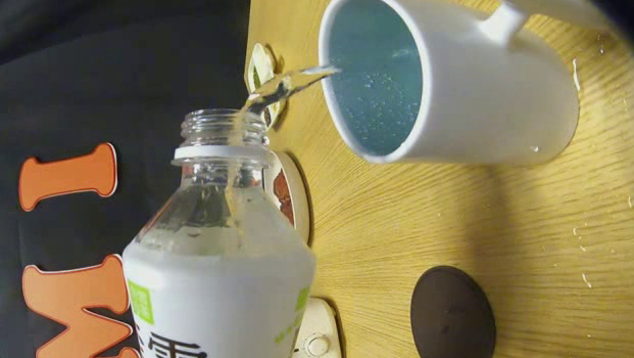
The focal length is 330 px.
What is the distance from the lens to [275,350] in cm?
8.3

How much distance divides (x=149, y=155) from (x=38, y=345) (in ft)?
2.070

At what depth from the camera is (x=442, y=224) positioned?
24.0 cm

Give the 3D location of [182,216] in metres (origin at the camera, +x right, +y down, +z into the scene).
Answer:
(-0.036, 0.011, 0.085)

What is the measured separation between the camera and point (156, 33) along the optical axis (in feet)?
2.838

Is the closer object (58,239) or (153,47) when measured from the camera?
(58,239)

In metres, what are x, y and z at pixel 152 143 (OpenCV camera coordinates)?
(-0.389, -0.113, 0.747)

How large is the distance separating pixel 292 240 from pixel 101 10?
1.180m

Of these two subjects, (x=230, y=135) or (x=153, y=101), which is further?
(x=153, y=101)

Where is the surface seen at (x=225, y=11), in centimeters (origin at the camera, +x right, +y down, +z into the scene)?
(-23.3, -63.7, 93.8)

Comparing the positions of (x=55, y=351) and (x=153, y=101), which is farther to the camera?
(x=153, y=101)

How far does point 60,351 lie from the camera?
20.02 inches

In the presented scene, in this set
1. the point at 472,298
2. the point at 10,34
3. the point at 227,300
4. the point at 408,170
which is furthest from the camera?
the point at 10,34

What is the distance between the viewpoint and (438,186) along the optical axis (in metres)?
0.242

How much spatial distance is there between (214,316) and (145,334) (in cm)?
2.6

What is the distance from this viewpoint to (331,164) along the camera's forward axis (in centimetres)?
42.5

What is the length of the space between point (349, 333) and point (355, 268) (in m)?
0.111

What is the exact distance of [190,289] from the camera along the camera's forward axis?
70 millimetres

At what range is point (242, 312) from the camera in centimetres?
7.4

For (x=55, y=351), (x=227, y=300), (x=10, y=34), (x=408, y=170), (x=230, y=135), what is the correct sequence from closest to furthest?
(x=227, y=300) < (x=230, y=135) < (x=408, y=170) < (x=55, y=351) < (x=10, y=34)

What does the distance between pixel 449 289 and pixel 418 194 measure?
88mm

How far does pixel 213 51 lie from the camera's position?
874 millimetres

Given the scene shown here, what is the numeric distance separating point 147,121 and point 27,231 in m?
0.457
